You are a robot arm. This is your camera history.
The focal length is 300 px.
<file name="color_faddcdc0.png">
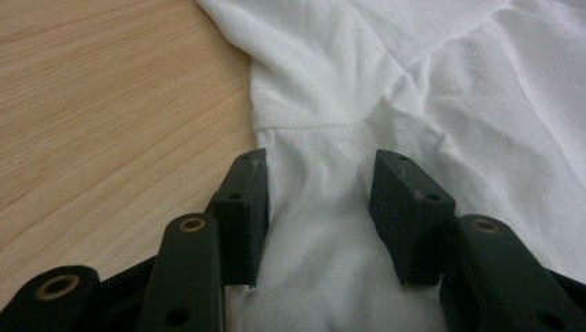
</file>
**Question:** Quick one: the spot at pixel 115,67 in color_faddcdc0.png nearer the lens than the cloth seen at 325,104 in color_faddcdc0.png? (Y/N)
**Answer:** N.

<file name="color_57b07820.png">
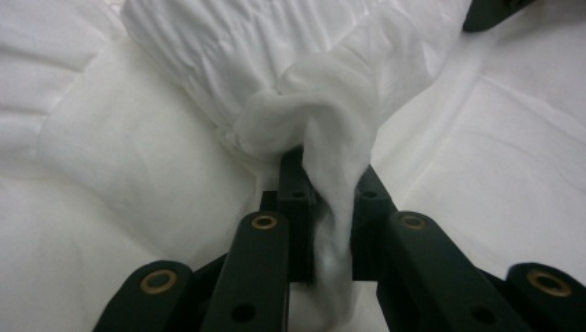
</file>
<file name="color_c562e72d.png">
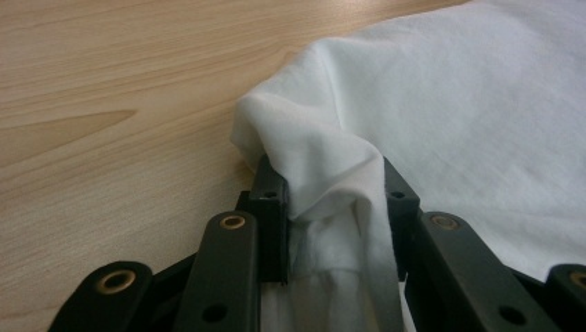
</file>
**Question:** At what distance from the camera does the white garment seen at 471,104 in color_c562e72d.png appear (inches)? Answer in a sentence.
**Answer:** The camera is separated from the white garment seen at 471,104 in color_c562e72d.png by 6.6 inches.

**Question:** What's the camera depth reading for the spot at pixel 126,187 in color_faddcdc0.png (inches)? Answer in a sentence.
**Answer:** The estimated depth of the spot at pixel 126,187 in color_faddcdc0.png from the camera is 4.5 inches.

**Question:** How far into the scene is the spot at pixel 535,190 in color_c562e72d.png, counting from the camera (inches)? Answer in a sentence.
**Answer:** The camera depth at the spot at pixel 535,190 in color_c562e72d.png is 5.6 inches.

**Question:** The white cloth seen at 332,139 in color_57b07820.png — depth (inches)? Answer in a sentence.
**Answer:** The estimated depth of the white cloth seen at 332,139 in color_57b07820.png from the camera is 3.4 inches.

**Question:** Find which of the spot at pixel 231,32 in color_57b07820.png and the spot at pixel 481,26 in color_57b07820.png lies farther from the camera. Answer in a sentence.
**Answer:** Comparing the spot at pixel 231,32 in color_57b07820.png with the spot at pixel 481,26 in color_57b07820.png, the object at greater depth is the spot at pixel 481,26 in color_57b07820.png.

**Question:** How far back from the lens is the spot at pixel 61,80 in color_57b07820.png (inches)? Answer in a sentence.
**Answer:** The spot at pixel 61,80 in color_57b07820.png has a depth from the camera of 5.5 inches.

